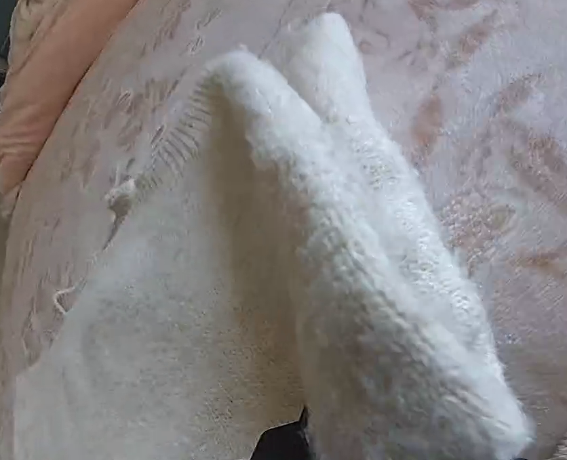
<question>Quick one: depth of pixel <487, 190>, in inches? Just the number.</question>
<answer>5.0</answer>
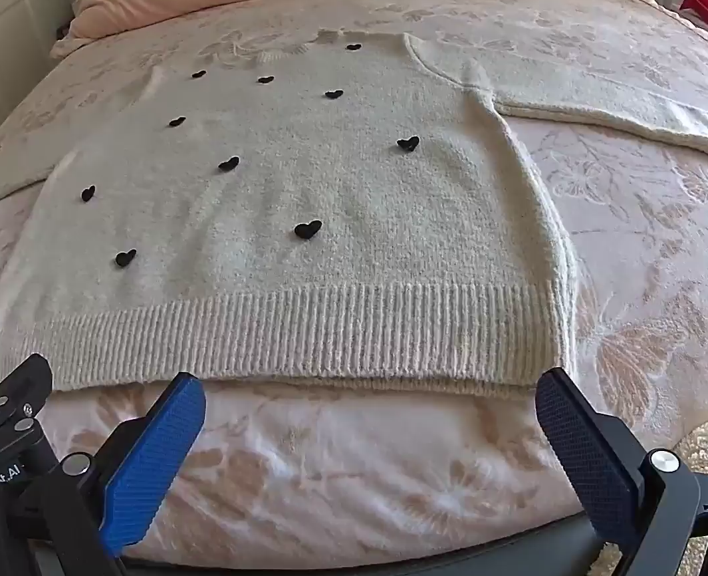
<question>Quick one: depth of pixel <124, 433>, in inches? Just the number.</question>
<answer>3.1</answer>
